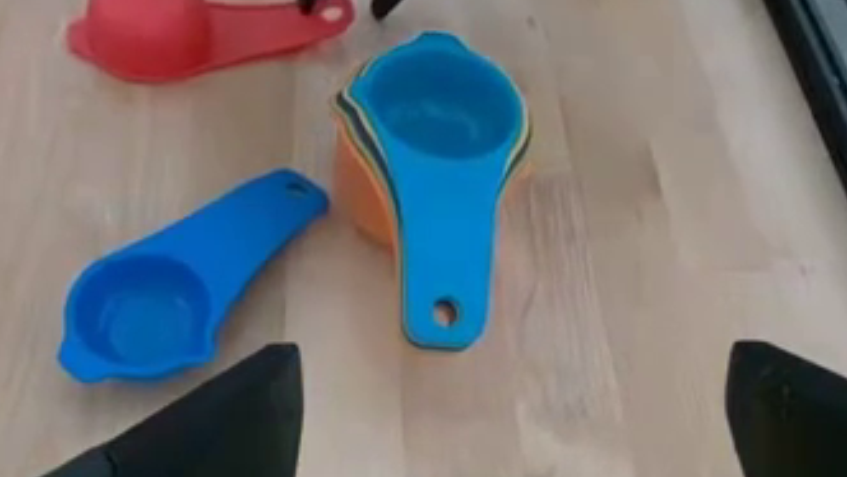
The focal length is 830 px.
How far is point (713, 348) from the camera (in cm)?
37.0
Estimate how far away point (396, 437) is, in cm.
31.6
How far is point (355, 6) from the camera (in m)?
0.450
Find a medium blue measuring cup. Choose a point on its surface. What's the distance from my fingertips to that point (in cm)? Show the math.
Where the fingertips would meet: at (512, 376), depth ≈ 10.9 cm
Medium blue measuring cup: at (162, 294), depth ≈ 32.0 cm
Ahead = object depth - fingertip depth = 32.0 - 10.9 = 21.1 cm
Right of the fingertips ≈ -11.5 cm
Down from the fingertips ≈ 0.4 cm
Distance = sqrt(ahead^2 + right^2 + down^2) = sqrt(21.1^2 + (-11.5)^2 + 0.4^2) = 24.0 cm
